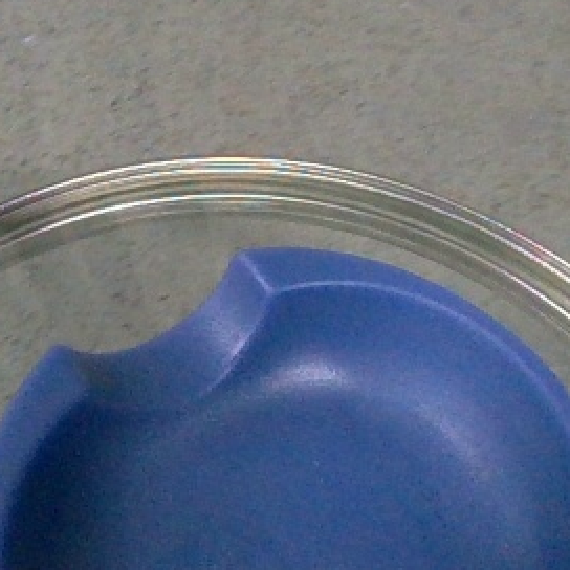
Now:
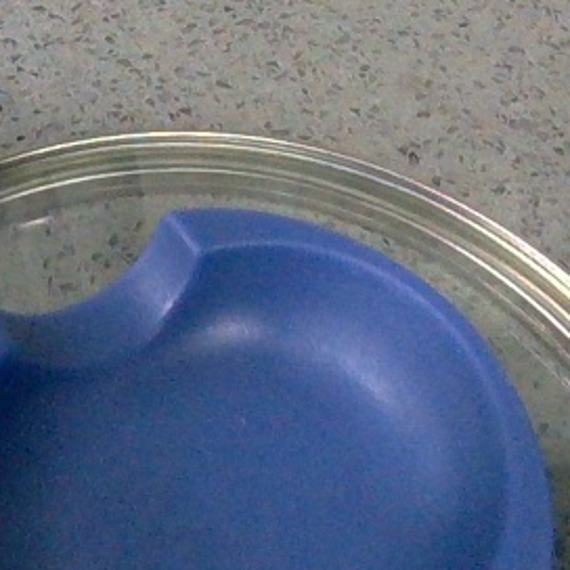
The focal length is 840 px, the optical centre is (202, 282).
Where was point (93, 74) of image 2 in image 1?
hidden
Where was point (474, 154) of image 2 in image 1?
hidden
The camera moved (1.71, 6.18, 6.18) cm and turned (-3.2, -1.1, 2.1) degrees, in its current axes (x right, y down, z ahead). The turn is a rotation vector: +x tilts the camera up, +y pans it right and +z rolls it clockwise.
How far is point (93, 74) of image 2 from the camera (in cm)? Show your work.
Match in image 1: hidden, so can't triangulate
Estimated depth ≈ 18.1 cm
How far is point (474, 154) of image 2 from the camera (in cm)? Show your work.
Match in image 1: hidden, so can't triangulate
Estimated depth ≈ 17.5 cm
